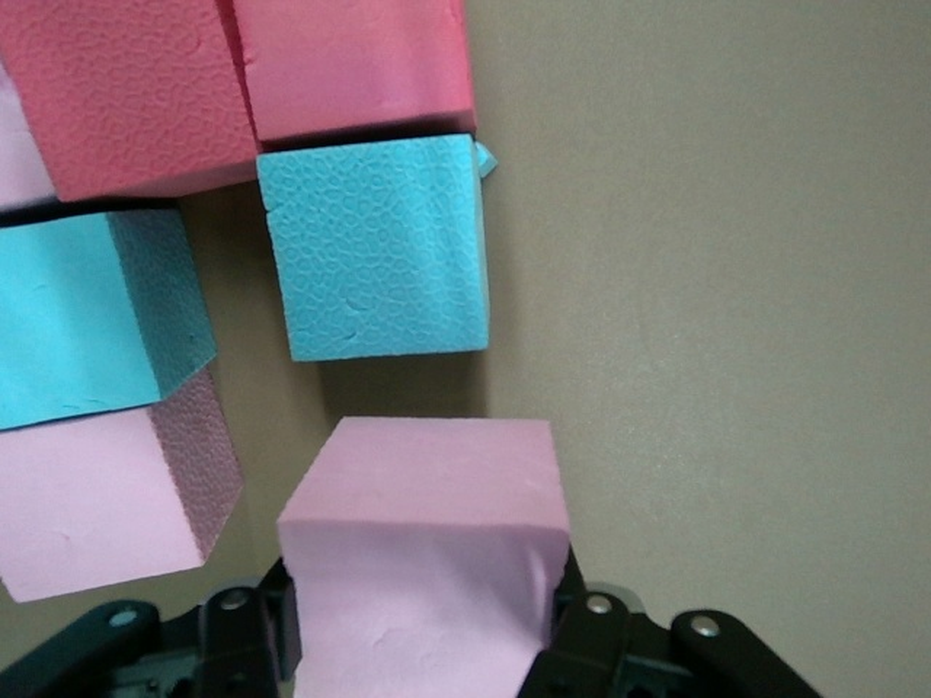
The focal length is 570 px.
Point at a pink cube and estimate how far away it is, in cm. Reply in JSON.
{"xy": [330, 66], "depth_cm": 14.7}
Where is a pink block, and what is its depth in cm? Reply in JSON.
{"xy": [425, 527], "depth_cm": 11.8}
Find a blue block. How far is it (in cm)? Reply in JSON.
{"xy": [105, 333], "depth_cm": 16.8}
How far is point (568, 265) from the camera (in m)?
0.22
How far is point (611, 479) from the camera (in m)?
0.24
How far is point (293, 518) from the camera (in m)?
0.12
